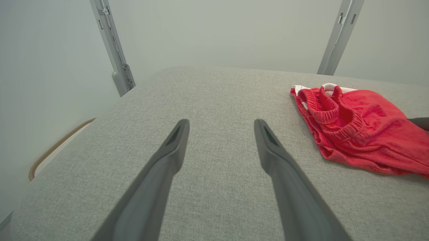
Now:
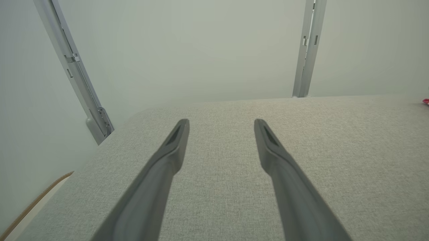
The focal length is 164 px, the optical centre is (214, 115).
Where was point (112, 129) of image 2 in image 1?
[134, 85]
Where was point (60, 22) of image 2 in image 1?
out of view
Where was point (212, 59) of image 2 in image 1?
[240, 26]
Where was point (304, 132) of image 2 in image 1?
hidden
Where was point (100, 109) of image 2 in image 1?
[125, 66]
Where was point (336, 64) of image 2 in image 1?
[370, 48]
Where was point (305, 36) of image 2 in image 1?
[342, 14]
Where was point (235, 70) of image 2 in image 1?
[262, 40]
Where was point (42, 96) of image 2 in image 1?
[76, 43]
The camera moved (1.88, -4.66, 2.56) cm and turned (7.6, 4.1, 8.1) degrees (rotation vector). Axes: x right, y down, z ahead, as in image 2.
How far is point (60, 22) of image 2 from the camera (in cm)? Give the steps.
Same point in image 1: out of view, so can't triangulate
Depth ≈ 63.0 cm
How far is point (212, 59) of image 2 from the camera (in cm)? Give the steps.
Same point in image 1: (240, 26)
Lens distortion: small
Corrected for the turn = (240, 26) rotated by (-7.6, -4.1, -8.1) degrees = (216, 51)
Disparity in y = 51 − 59 = -8 px, too small to triangulate
Depth ≈ 71.2 cm
